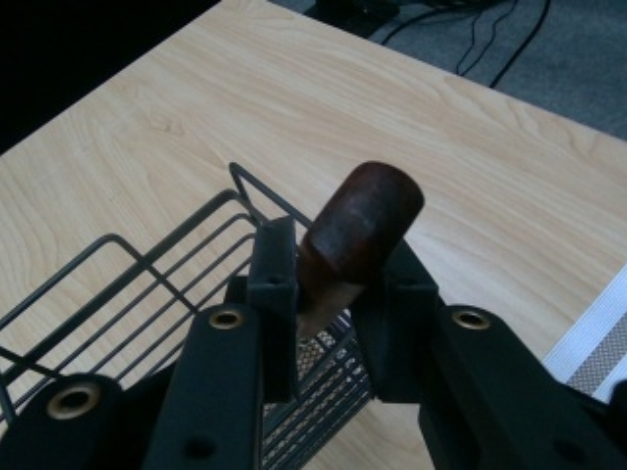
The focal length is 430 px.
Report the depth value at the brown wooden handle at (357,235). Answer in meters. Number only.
0.074
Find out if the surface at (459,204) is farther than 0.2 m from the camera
Yes.
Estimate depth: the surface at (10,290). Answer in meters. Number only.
0.336
